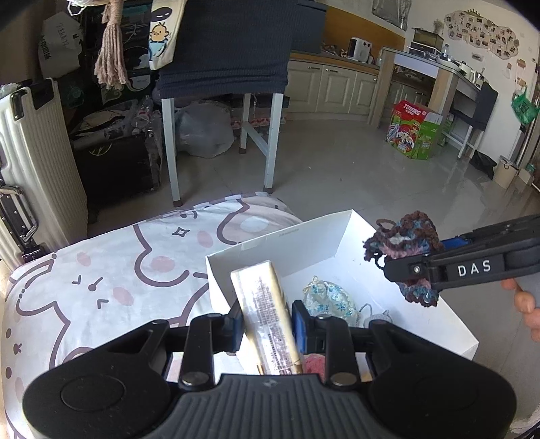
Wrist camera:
Q: The green carton at pixel (x=415, y=132) and the yellow tissue pack at pixel (x=263, y=310): which one is nearer to the camera? Format: JSON
A: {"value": "yellow tissue pack"}
Q: Compare the depth of the white box at pixel (x=304, y=239) and the point at (x=367, y=194); which is closer to the camera? Format: JSON
A: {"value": "white box at pixel (x=304, y=239)"}
Q: The white cartoon-print cover at pixel (x=118, y=270) vs the point at (x=422, y=68), which is nearer the lens? Format: JSON
A: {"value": "white cartoon-print cover at pixel (x=118, y=270)"}
Q: what is distance of the blue floral pouch at pixel (x=329, y=298) to the camera
(in cm) No need to be exact. Format: JSON
A: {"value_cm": 38}
